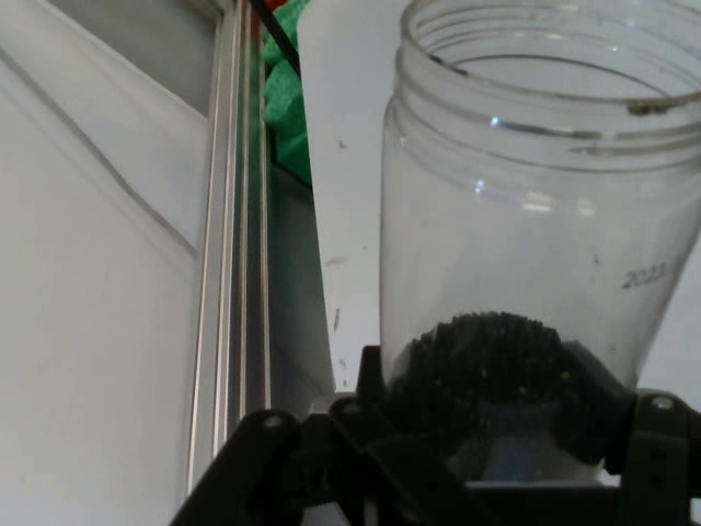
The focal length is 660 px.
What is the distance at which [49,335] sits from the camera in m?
0.545

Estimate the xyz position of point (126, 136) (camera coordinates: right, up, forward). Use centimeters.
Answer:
(-25.4, 14.3, 75.4)

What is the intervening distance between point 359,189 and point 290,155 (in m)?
0.335

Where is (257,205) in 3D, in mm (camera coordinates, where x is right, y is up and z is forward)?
(-105, 65, 747)

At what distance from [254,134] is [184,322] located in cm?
28.1

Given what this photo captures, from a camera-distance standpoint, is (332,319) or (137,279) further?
(137,279)

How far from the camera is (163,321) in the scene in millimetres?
647

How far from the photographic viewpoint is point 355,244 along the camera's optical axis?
0.506m

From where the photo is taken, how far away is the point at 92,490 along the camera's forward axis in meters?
0.500

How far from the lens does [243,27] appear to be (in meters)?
0.983

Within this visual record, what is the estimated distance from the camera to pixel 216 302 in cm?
63.0

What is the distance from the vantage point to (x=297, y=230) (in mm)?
926

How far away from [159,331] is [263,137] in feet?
1.021

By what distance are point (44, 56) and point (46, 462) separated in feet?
1.476

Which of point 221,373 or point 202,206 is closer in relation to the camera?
point 221,373

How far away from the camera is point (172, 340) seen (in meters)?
0.641

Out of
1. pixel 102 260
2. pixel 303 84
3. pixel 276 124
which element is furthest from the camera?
pixel 276 124

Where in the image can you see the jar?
[527, 252]
